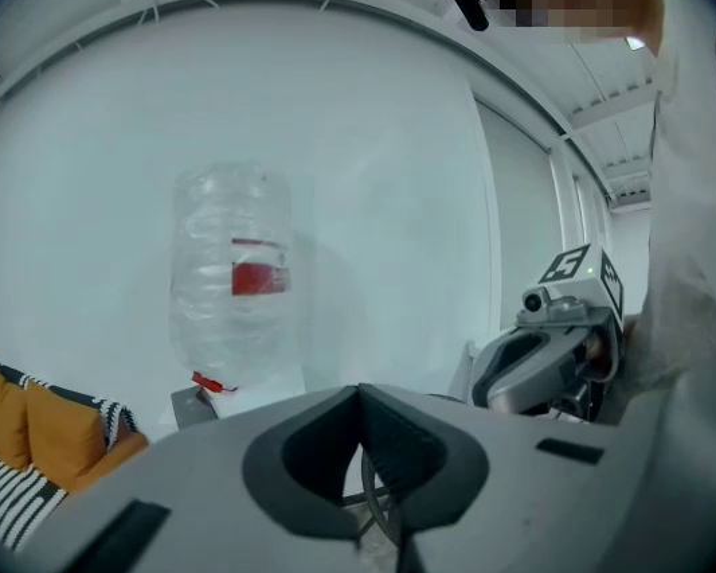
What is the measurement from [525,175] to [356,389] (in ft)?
6.907

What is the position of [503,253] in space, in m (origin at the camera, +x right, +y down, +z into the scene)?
(0.917, -0.207, 1.116)

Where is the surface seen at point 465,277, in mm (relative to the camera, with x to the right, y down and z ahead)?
(480, -39, 844)

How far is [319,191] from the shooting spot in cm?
64.3

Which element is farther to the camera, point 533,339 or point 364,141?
point 364,141

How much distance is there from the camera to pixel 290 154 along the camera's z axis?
610 millimetres

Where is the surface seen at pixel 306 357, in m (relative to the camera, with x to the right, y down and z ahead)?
(-0.168, 0.233, 0.638)

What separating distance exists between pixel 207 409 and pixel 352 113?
3.418 feet

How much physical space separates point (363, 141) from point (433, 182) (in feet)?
1.105

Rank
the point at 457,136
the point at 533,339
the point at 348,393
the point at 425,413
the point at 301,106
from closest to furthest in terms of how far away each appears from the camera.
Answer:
1. the point at 425,413
2. the point at 348,393
3. the point at 533,339
4. the point at 301,106
5. the point at 457,136

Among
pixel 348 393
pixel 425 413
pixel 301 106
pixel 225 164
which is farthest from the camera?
pixel 301 106

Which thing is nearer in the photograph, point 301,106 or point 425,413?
point 425,413

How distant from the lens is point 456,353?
0.837m

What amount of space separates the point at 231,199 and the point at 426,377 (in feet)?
2.899

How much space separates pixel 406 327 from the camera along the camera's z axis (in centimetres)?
75.0

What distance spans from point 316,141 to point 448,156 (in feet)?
1.997

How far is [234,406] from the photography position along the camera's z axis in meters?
0.328

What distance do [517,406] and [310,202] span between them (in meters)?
0.696

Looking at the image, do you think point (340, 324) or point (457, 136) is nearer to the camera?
point (340, 324)

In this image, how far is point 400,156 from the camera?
2.417 ft

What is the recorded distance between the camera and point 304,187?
628 mm

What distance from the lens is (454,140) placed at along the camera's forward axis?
83.1 cm

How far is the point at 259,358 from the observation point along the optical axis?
38.0cm
